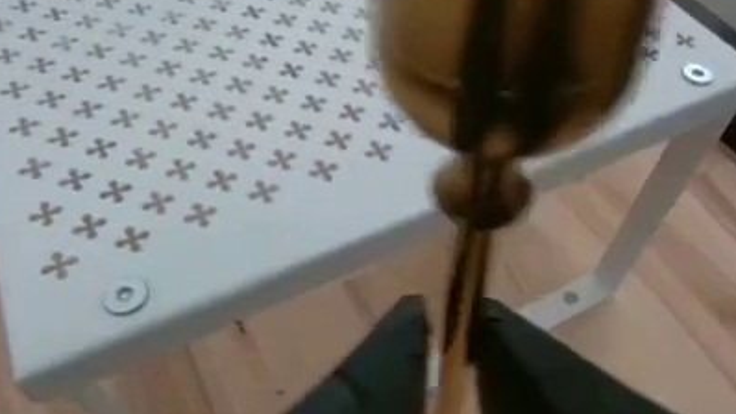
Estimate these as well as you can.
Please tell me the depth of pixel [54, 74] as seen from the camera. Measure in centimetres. 17.4 centimetres
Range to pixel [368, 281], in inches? 11.5 inches
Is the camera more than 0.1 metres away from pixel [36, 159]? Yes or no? yes
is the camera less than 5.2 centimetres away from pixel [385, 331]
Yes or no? no
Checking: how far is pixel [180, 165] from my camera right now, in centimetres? 15.5 centimetres
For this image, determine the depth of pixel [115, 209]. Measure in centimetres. 14.6 centimetres
